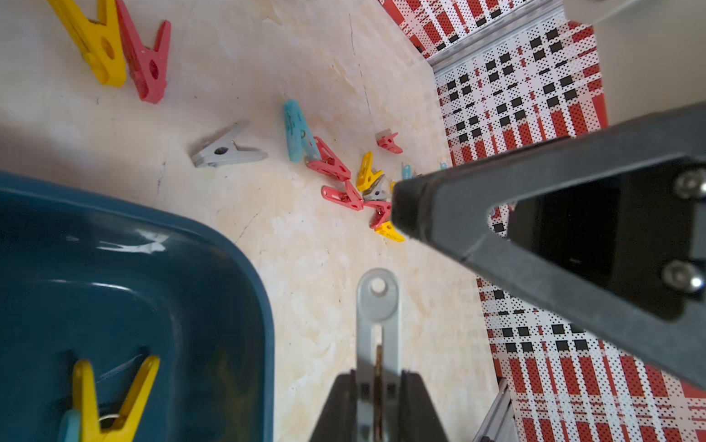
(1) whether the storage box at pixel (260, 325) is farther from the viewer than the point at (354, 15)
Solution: no
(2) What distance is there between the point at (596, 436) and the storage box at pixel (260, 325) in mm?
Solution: 748 mm
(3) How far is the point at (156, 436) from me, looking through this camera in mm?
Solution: 159 mm
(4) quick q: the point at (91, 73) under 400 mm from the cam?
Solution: yes
